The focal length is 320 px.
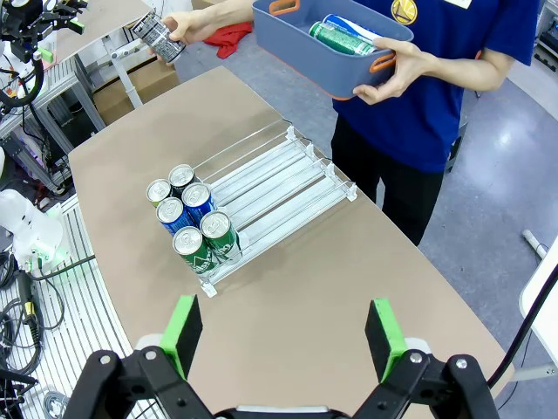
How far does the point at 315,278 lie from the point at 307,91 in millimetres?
1901

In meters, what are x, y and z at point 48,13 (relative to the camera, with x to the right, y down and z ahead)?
(-0.434, -0.383, 0.380)

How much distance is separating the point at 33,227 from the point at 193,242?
62.4 cm

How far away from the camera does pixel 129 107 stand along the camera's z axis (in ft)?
5.944

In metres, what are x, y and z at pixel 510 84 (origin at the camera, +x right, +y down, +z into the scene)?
(2.212, -1.266, 2.218)

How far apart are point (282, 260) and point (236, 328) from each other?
0.162 meters

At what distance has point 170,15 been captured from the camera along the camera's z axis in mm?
508

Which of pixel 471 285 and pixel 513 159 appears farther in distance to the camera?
pixel 513 159

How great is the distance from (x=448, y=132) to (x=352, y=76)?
0.342 metres

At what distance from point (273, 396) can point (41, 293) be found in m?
0.772

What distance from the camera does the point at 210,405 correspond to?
49.1cm

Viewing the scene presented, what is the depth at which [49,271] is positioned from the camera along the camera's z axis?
0.782 meters

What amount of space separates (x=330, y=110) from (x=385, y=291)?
5.726ft

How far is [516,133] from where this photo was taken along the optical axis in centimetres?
192.5

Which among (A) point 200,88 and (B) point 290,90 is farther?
(B) point 290,90

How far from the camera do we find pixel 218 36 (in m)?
2.550

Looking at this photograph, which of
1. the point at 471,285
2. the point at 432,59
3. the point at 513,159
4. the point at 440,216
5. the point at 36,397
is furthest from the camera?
the point at 513,159

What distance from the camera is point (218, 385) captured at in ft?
1.665

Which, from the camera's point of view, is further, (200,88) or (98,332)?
(200,88)

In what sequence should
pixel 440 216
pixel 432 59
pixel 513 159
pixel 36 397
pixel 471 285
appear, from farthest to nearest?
pixel 513 159
pixel 440 216
pixel 471 285
pixel 36 397
pixel 432 59

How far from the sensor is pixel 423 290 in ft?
1.849

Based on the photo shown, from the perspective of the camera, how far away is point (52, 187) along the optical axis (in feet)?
5.561

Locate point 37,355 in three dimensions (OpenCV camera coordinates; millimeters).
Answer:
(-694, 398, 643)
